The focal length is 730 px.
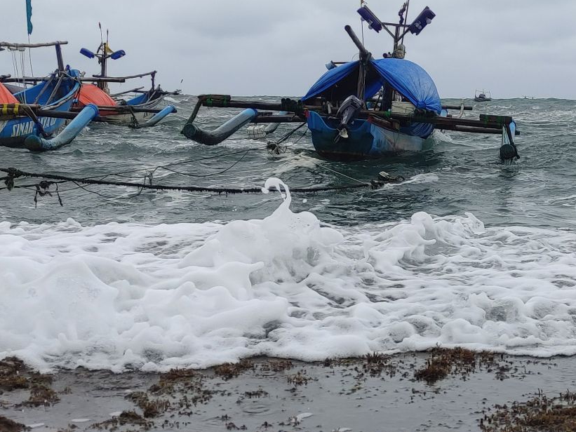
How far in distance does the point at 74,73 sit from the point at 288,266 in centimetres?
2181

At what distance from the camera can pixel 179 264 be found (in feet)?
23.4

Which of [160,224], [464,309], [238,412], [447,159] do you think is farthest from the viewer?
[447,159]

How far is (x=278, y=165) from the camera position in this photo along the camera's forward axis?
19084mm

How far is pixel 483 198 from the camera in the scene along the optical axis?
14008 mm

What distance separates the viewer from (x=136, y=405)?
13.5 feet

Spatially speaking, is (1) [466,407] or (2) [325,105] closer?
(1) [466,407]

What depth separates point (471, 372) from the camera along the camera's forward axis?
184 inches

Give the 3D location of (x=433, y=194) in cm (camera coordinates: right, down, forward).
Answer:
(290, -42, 1459)

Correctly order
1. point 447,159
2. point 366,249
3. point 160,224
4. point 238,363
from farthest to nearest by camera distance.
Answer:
point 447,159 → point 160,224 → point 366,249 → point 238,363

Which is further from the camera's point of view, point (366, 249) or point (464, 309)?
point (366, 249)

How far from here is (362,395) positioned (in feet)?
14.1

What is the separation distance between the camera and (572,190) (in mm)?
15029

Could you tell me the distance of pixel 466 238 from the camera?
9.53m

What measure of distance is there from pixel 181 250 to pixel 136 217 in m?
3.52

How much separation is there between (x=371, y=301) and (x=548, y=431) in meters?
2.97

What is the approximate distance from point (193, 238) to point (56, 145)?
30.1 feet

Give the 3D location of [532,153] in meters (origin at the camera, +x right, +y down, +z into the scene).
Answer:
(7.17, -1.84, 21.52)

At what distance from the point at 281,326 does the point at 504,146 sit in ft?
44.7

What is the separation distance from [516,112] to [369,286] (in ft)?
144

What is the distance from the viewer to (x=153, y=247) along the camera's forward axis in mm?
8901

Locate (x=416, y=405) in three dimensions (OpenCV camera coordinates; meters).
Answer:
(0.73, 1.07, 4.10)

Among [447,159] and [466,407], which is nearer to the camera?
[466,407]
